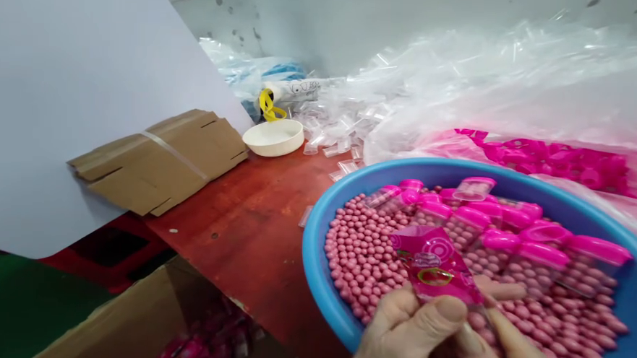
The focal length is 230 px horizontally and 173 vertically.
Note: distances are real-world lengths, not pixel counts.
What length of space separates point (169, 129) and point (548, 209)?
2.083ft

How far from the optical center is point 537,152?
38.4cm

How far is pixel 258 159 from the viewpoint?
0.622 meters

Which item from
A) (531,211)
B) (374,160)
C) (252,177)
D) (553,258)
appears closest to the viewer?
(553,258)

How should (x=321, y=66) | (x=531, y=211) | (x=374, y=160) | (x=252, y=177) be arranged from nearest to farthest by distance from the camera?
(x=531, y=211) → (x=374, y=160) → (x=252, y=177) → (x=321, y=66)

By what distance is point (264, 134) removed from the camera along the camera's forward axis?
0.656 meters

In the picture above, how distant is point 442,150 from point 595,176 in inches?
9.01

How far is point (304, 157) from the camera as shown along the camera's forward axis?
1.932ft

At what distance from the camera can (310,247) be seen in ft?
0.907

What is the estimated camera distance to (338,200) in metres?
0.333

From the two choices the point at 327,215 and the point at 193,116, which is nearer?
the point at 327,215

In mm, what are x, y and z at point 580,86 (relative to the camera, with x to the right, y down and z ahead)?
(310, -146, 258)

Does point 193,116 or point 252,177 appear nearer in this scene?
point 193,116

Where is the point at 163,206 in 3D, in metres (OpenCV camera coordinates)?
(-0.330, 0.077, 0.491)

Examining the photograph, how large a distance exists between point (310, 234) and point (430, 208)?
0.170 m

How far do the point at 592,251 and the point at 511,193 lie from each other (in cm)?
9.9

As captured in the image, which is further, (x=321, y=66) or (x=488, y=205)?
(x=321, y=66)

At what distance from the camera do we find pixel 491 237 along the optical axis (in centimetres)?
26.5

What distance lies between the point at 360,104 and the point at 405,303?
1.814 ft

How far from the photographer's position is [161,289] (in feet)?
1.778

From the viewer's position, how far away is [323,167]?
0.547m

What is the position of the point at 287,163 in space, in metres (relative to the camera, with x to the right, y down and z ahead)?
(-0.079, -0.055, 0.583)

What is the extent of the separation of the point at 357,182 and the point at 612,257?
26.6 centimetres
